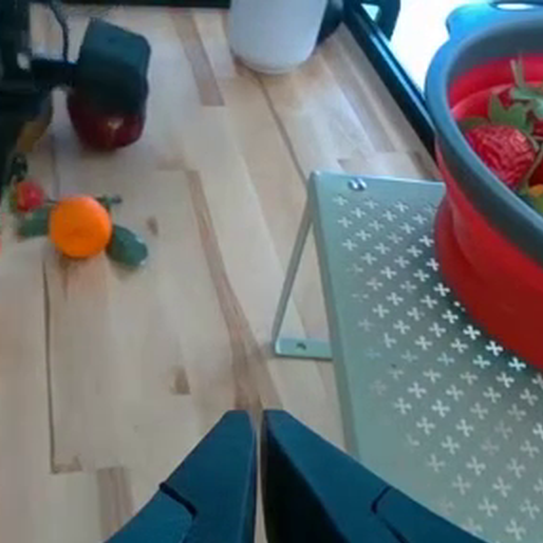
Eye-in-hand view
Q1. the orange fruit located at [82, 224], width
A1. 43 millimeters

